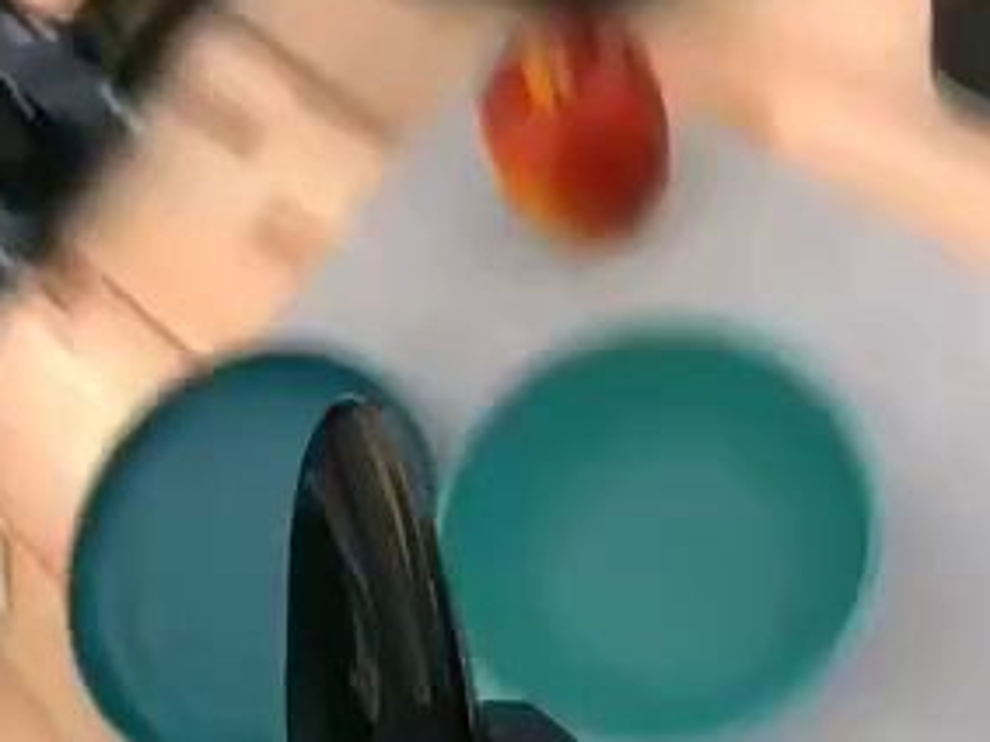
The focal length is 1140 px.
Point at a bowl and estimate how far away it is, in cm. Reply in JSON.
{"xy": [652, 533], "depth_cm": 43.5}
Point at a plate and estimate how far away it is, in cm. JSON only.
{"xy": [180, 568], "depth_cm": 54.0}
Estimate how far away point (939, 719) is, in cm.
38.7
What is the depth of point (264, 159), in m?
0.594
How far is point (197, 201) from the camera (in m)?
0.608
